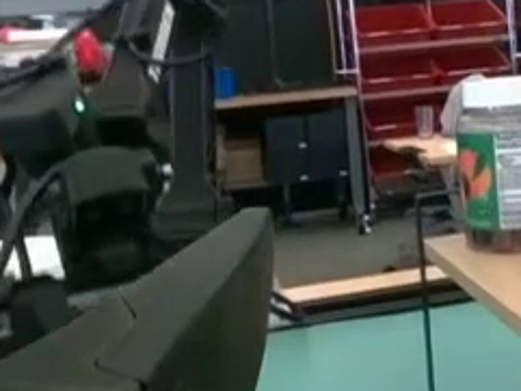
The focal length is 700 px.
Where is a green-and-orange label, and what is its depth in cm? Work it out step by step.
Position in the image: (502, 163)
Edges: (503, 132), (503, 227)
Size in pixels = 227 − 132 = 95 px
True size ≈ 6.3 cm
Distance from the camera = focal length × true size ÷ size in pixels = 700 × 6.3 ÷ 95 = 46.4 cm
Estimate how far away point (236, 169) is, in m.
4.237
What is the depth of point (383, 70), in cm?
438.1
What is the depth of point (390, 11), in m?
4.475
